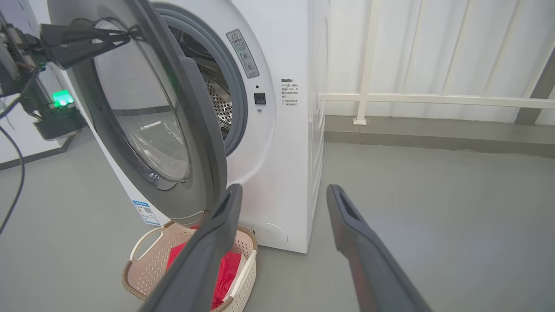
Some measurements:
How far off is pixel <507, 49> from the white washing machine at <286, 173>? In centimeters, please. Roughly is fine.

roughly 109 centimeters

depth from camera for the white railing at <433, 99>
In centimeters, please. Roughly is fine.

roughly 94 centimeters

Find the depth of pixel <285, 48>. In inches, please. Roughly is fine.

roughly 12 inches

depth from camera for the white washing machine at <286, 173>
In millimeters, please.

roughly 426 millimeters

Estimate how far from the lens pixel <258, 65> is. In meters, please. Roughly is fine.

roughly 0.35 meters

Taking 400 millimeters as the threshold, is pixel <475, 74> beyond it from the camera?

yep

